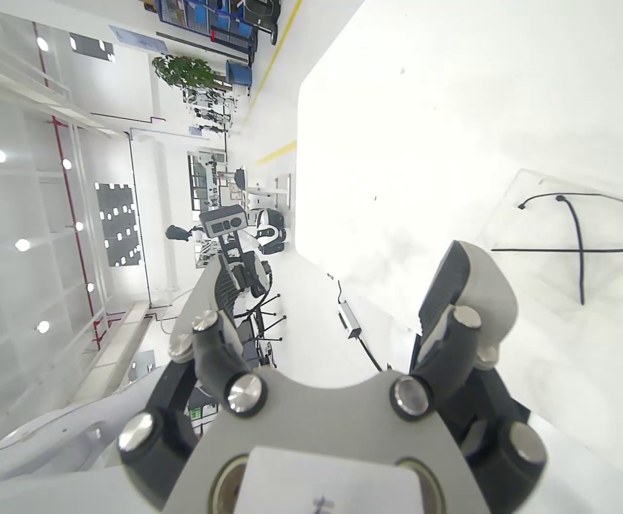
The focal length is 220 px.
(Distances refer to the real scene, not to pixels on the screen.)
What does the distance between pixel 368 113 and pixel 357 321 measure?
61.28 inches

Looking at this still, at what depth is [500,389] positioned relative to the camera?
0.230ft

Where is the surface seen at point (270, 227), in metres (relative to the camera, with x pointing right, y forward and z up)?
(-0.818, 2.973, 0.186)

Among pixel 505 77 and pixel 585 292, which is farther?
pixel 505 77

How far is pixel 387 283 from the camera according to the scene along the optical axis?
0.401 metres

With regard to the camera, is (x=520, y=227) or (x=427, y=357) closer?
(x=427, y=357)

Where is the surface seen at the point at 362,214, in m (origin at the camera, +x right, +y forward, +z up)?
(0.069, 0.459, 0.054)

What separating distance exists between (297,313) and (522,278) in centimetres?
301.0

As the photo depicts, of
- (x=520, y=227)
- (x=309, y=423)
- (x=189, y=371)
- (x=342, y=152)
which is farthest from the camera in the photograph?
(x=342, y=152)

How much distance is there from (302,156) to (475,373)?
74.9 cm

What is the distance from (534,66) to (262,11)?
404.7 centimetres

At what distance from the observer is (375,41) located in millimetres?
393

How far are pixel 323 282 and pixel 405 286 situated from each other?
6.281 ft

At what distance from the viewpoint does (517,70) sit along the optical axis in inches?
8.53

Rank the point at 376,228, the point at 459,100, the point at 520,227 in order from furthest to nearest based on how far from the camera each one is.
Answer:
1. the point at 376,228
2. the point at 459,100
3. the point at 520,227

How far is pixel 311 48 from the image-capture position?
7.023 feet

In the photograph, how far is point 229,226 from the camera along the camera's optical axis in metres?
0.360

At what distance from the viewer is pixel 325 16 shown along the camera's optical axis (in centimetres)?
188.9

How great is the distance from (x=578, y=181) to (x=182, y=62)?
19.209 ft

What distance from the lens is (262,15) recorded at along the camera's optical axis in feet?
9.468

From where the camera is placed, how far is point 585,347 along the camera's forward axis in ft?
0.604

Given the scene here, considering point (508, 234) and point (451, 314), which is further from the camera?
point (508, 234)

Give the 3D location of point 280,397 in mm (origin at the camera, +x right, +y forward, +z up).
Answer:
(-13, 57, -42)
